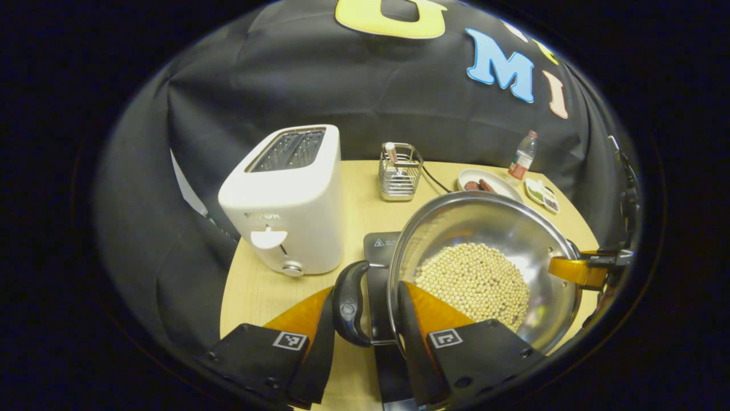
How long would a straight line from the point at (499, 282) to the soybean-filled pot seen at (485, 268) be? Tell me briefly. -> Best guess: 3.5 centimeters.
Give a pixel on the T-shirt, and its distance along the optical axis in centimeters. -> No T-shirt in view, so I can't say.
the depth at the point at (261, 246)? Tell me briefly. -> Close to 15.2 centimeters.
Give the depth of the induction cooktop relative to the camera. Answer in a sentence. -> The induction cooktop sits about 24.6 centimeters away.
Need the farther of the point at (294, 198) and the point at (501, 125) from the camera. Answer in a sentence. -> The point at (501, 125) is further.
